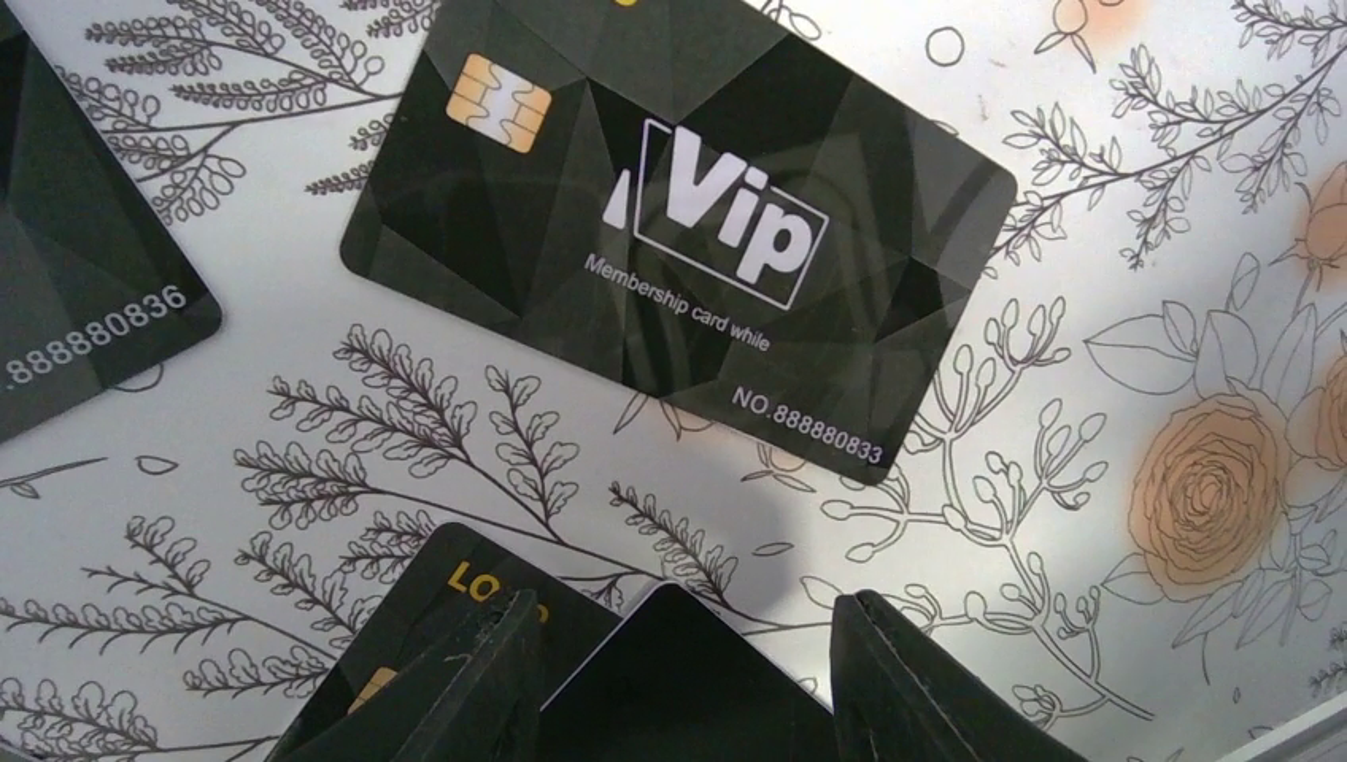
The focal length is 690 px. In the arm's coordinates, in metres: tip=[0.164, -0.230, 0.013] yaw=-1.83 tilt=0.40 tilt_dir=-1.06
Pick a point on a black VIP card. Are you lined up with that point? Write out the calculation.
Black VIP card: at (656, 197)
Where the gripper would land: (672, 597)
Offset right in the picture ~ -0.002 m
Offset up in the picture ~ 0.058 m
Picture right, in the arm's axes = (cos(yaw), sin(yaw)) = (cos(-1.83), sin(-1.83)) = (-0.256, -0.967)
Picture up, in the arm's axes = (-sin(yaw), cos(yaw)) = (0.967, -0.256)
Move = offset right * picture right + offset up * picture up = -0.002 * (-0.256, -0.967) + 0.058 * (0.967, -0.256) = (0.057, -0.013) m
Target = tip + move = (0.164, -0.230) + (0.057, -0.013) = (0.221, -0.243) m
Length of the move = sqrt(0.057**2 + (-0.013)**2) = 0.058 m
Lined up (within 0.02 m)? 0.058 >= 0.02, so no
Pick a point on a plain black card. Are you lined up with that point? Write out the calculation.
Plain black card: at (675, 697)
Where the gripper would land: (672, 597)
Offset right in the picture ~ -0.001 m
Offset up in the picture ~ -0.017 m
Picture right, in the arm's axes = (cos(yaw), sin(yaw)) = (cos(-1.83), sin(-1.83)) = (-0.256, -0.967)
Picture up, in the arm's axes = (-sin(yaw), cos(yaw)) = (0.967, -0.256)
Move = offset right * picture right + offset up * picture up = -0.001 * (-0.256, -0.967) + (-0.017) * (0.967, -0.256) = (-0.016, 0.005) m
Target = tip + move = (0.164, -0.230) + (-0.016, 0.005) = (0.148, -0.225) m
Length of the move = sqrt((-0.016)**2 + 0.005**2) = 0.017 m
Lined up (within 0.02 m)? 0.017 < 0.02, so yes
